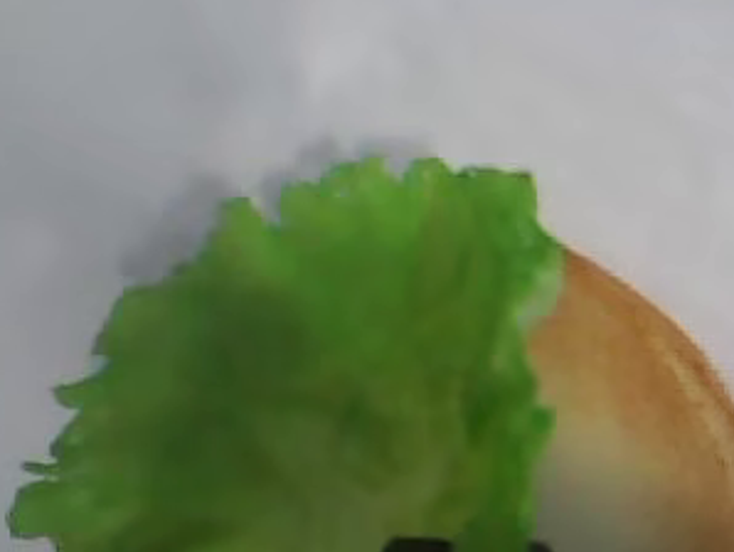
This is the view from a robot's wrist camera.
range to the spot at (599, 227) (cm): 17.4
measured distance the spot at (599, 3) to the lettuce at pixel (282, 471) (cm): 8.2
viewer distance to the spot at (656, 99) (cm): 17.3
